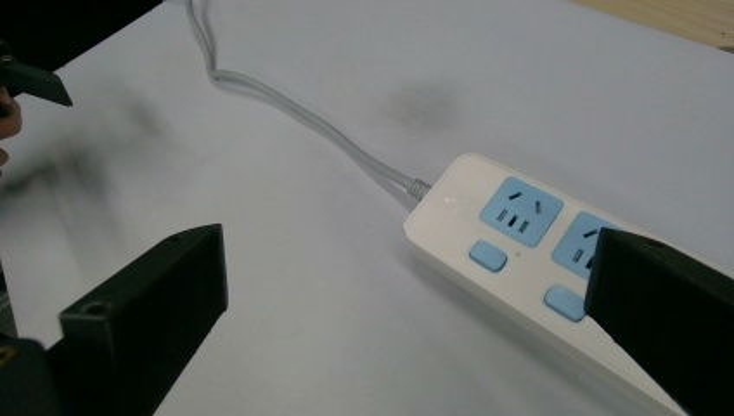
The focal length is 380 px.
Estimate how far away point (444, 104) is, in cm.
29.1
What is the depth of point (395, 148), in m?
0.282
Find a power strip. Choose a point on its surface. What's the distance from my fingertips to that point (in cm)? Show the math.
Where the fingertips would meet: at (396, 229), depth: about 11.2 cm
Power strip: at (520, 234), depth: about 19.8 cm
Ahead = object depth - fingertip depth = 19.8 - 11.2 = 8.6 cm
Right of the fingertips: about 7.2 cm
Down from the fingertips: about 0.8 cm
Distance = sqrt(ahead^2 + right^2 + down^2) = sqrt(8.6^2 + 7.2^2 + 0.8^2) = 11.2 cm
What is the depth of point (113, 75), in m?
0.437
